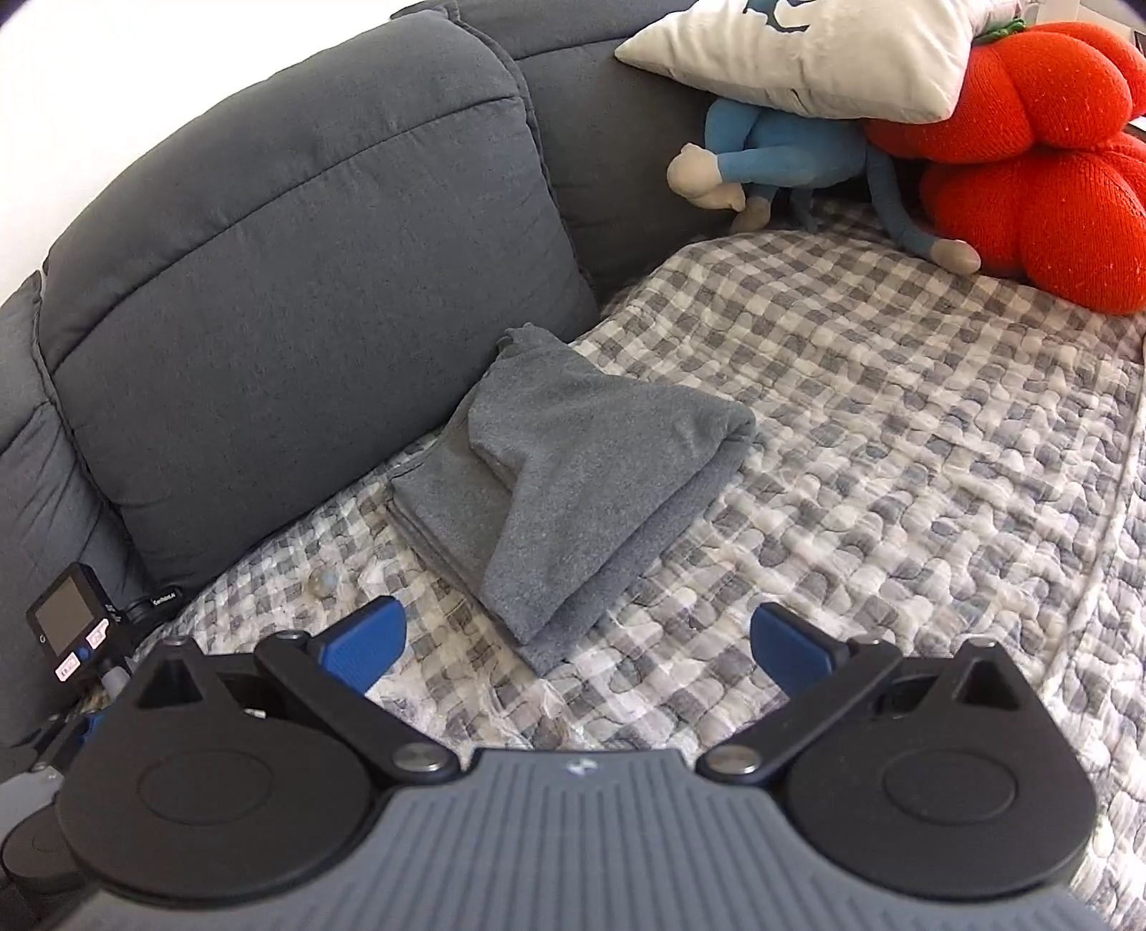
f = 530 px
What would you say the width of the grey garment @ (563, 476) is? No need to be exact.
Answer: 18 centimetres.
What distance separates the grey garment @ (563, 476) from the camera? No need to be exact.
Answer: 31 centimetres.
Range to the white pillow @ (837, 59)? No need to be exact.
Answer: 30 centimetres.
